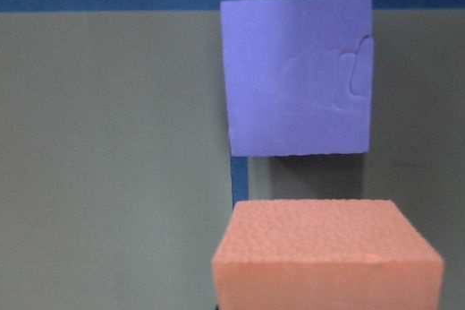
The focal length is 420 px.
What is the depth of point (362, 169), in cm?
23.9
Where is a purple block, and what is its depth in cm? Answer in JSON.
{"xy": [298, 52], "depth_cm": 16.4}
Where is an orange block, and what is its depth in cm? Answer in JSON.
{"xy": [328, 285], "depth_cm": 10.7}
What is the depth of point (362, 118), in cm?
17.0
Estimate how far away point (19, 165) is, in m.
0.250
